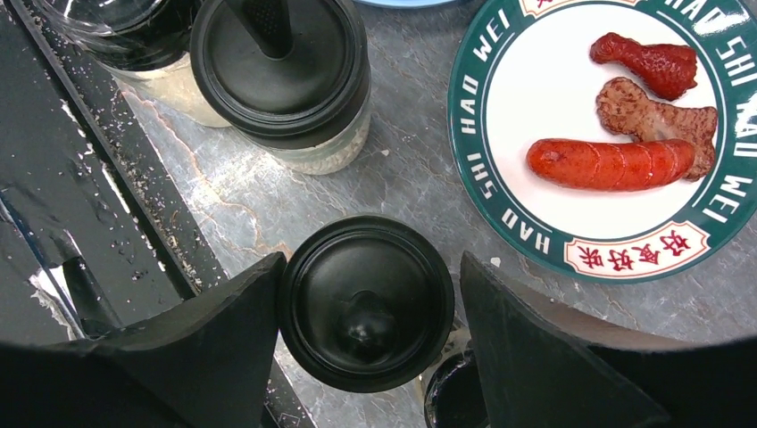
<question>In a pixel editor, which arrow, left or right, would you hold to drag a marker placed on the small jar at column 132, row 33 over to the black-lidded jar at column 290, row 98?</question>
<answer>right</answer>
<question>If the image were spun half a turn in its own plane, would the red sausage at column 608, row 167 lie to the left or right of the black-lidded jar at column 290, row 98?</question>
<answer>left</answer>
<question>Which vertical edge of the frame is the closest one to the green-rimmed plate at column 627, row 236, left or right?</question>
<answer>right</answer>
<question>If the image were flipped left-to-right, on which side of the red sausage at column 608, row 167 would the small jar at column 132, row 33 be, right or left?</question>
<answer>right</answer>
